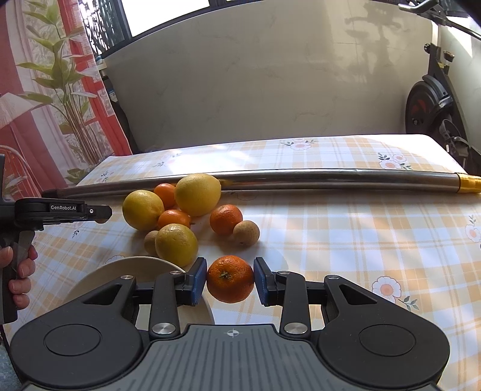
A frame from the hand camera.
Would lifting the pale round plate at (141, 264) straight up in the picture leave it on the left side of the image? yes
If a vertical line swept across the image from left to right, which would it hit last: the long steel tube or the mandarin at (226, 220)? the long steel tube
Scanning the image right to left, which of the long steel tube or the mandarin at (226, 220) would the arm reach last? the mandarin
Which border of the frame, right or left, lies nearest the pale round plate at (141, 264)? left
